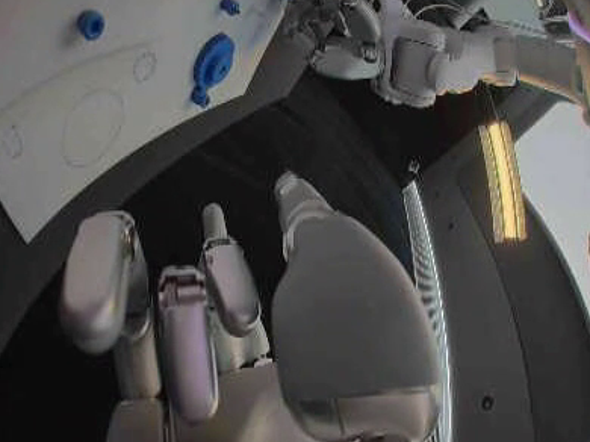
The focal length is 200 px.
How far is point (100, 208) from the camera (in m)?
0.204
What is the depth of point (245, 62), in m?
0.284
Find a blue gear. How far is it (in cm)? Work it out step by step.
Location: (214, 61)
Edge pixels: (195, 101), (228, 35)
Apparent span = √((228 − 195)² + (101 − 35)²) = 74 px
True span ≈ 7.8 cm
Depth = focal length × true span / apparent span = 200 × 7.8 / 74 = 21.1 cm
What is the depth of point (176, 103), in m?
0.212
